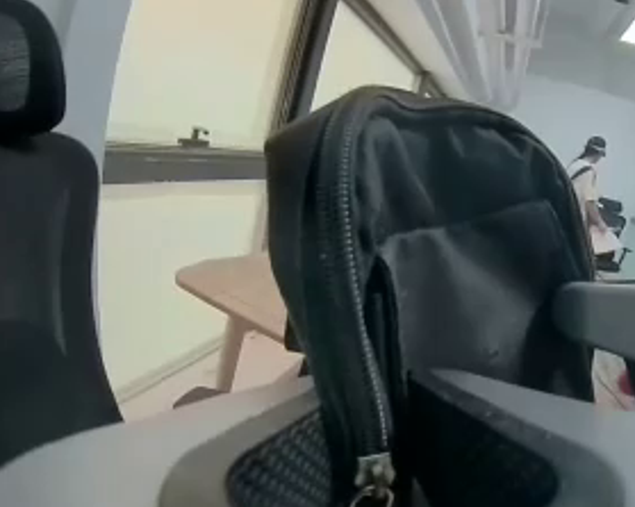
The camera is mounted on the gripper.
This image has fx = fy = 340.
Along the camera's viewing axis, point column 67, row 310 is 47.8 centimetres out.
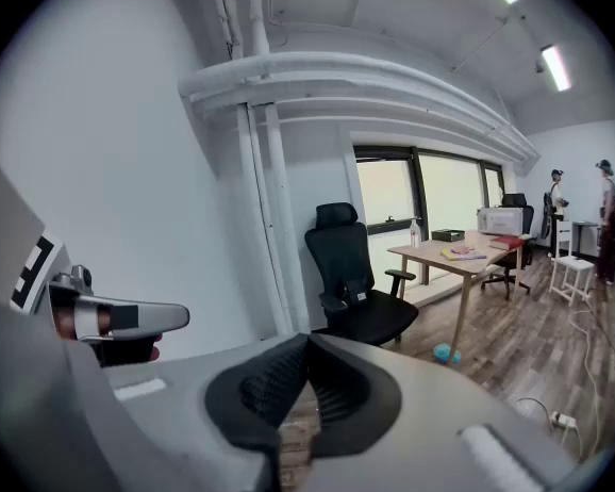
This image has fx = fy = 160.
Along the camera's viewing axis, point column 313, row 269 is 131.1 centimetres out.
